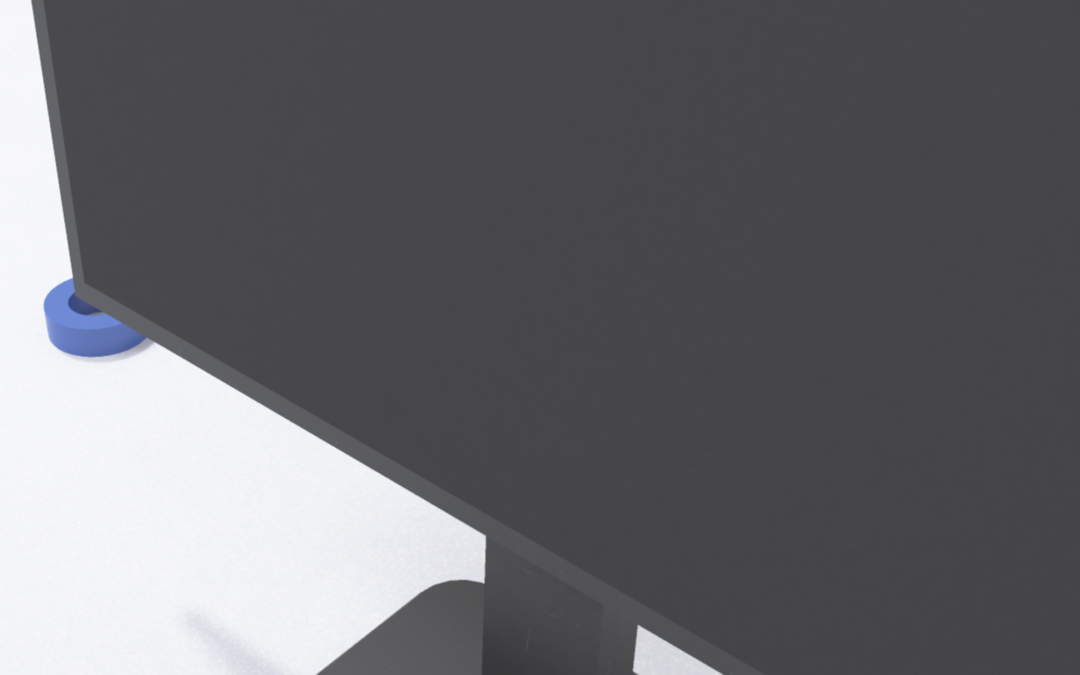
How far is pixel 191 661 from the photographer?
70.9 centimetres

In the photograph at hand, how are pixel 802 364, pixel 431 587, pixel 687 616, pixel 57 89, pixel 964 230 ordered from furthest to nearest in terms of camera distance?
pixel 431 587 > pixel 57 89 > pixel 687 616 > pixel 802 364 > pixel 964 230

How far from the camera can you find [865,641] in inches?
18.77

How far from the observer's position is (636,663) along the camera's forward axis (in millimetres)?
719

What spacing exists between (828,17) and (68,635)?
48.3 cm

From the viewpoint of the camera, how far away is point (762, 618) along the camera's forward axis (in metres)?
0.501

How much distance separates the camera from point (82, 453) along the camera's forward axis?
2.702ft

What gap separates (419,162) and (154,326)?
0.658 feet

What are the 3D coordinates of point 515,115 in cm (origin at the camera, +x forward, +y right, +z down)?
(47.5, -0.7, -6.6)

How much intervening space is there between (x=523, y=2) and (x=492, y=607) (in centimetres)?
25.5

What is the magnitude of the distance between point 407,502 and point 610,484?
0.980 feet

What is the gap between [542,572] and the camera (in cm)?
58.1

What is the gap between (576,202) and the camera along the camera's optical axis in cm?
47.4

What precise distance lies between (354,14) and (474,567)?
34.1 cm

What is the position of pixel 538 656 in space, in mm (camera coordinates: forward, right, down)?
(605, 0, 121)

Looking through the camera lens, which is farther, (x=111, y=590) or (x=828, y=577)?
(x=111, y=590)

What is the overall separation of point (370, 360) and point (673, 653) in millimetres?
236

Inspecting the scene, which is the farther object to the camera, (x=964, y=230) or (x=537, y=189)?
(x=537, y=189)

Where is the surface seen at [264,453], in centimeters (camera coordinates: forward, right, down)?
(83.0, -14.4, 6.1)

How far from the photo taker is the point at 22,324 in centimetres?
91.6

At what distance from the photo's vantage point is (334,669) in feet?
2.279

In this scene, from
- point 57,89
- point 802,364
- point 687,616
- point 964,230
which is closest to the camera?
point 964,230
